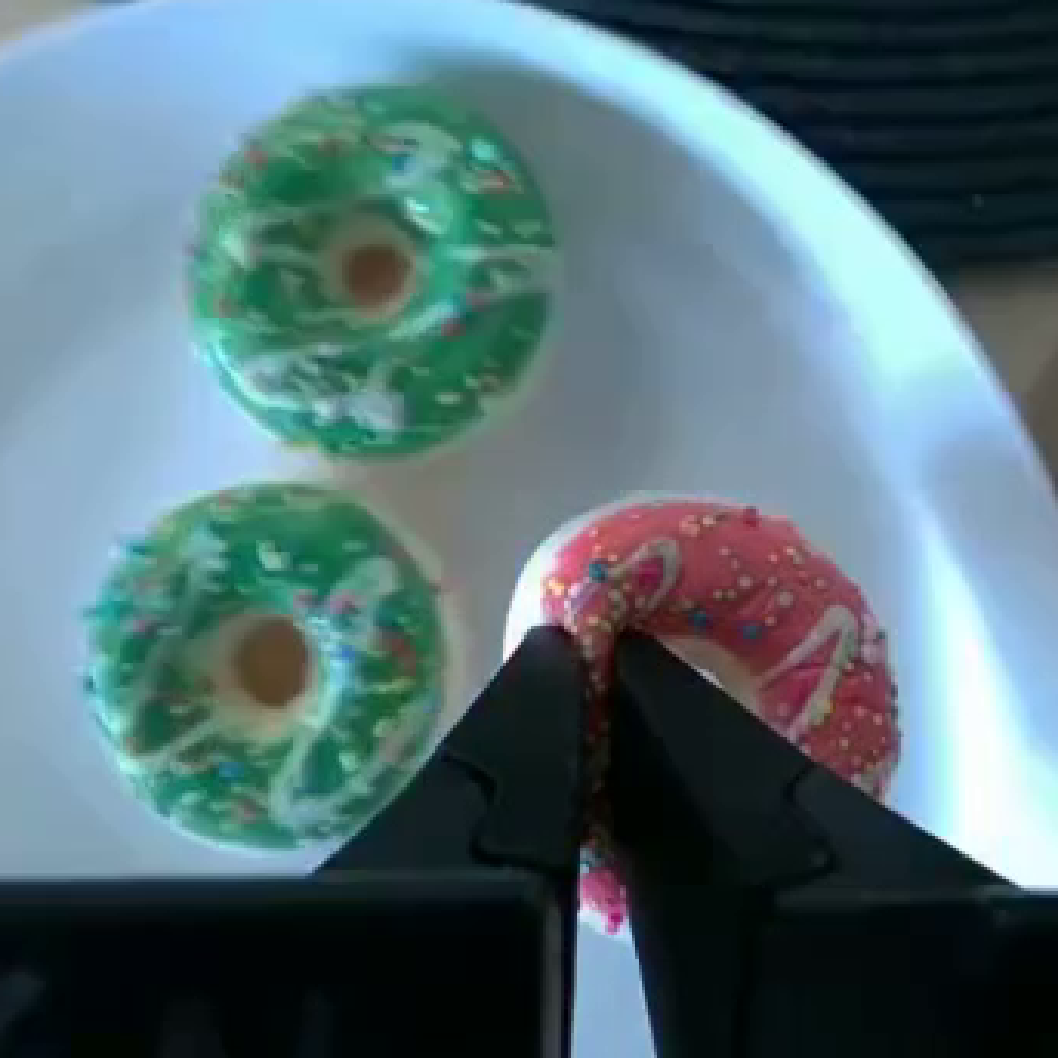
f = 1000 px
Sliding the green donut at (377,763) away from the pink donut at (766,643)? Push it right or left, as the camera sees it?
left
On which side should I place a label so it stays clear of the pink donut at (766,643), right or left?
left
